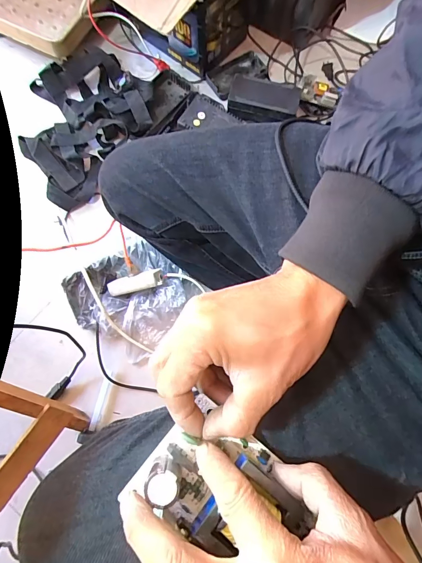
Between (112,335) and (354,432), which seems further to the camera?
(112,335)

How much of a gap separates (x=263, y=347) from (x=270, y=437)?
0.10m

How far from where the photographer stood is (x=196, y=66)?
875 mm

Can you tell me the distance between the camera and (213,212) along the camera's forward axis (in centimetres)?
41.2

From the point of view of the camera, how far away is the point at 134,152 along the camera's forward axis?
0.45 metres

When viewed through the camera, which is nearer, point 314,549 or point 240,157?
point 314,549

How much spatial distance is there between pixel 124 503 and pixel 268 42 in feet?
3.52

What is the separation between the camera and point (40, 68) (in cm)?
86.2

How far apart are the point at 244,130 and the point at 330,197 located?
228 mm

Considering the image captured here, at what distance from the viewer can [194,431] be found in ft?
0.77

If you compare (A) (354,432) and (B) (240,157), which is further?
(B) (240,157)

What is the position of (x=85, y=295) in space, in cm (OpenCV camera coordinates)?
(-26.2, 2.9, 73.0)

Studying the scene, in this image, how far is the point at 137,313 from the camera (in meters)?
0.72

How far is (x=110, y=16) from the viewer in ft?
2.67

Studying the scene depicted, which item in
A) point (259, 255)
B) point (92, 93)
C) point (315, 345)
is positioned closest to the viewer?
point (315, 345)

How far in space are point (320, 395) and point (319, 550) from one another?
0.412 ft

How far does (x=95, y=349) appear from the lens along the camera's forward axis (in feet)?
2.41

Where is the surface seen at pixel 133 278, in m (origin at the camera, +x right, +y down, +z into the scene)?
(-0.159, -0.005, 0.717)

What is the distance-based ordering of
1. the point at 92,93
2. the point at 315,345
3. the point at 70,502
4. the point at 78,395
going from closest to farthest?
the point at 315,345 → the point at 70,502 → the point at 78,395 → the point at 92,93

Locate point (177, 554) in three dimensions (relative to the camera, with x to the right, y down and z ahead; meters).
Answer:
(-0.017, 0.135, 0.172)

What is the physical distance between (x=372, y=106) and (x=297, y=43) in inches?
33.84

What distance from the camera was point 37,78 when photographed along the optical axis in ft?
2.79

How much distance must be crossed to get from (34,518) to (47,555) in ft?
0.08
